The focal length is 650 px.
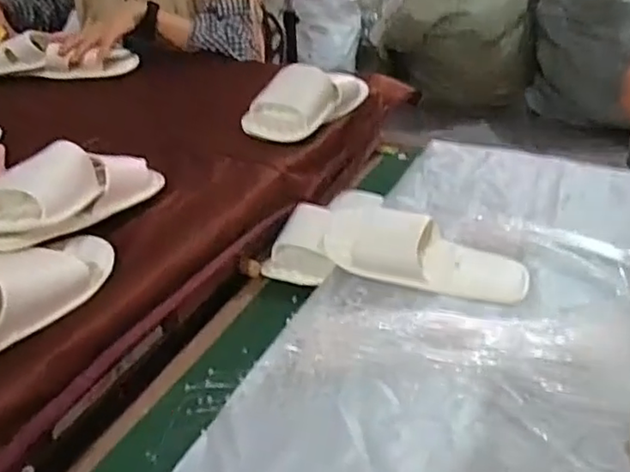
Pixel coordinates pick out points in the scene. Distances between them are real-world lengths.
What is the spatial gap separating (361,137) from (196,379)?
49.5cm

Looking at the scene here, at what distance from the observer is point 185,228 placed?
66.2 cm

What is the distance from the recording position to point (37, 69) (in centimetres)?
108.4

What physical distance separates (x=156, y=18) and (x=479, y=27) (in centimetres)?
177.7

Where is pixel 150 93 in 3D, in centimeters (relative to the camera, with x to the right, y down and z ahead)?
(-29.9, -26.0, 117.4)

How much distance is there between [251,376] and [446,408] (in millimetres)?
184

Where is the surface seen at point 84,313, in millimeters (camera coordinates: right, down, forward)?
(-199, 67, 558)

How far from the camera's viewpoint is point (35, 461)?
51.6cm

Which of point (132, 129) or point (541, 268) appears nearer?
point (541, 268)

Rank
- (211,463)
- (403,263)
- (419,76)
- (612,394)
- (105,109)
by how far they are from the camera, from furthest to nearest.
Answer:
(419,76) → (105,109) → (403,263) → (612,394) → (211,463)

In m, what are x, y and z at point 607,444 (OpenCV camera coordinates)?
(0.247, 0.177, 0.547)

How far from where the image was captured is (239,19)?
123.1 cm

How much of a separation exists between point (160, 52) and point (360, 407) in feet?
2.70

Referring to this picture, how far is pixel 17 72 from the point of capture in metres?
1.07

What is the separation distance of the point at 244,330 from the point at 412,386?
0.608 feet

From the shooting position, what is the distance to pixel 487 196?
95.5cm

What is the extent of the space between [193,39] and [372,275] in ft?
2.22

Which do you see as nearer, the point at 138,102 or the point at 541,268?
the point at 541,268

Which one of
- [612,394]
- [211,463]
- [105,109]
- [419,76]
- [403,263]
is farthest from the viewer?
[419,76]

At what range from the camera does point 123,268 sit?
60.2cm

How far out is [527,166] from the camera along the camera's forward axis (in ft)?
3.39

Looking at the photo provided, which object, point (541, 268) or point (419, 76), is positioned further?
point (419, 76)

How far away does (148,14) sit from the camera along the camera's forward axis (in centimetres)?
114.0
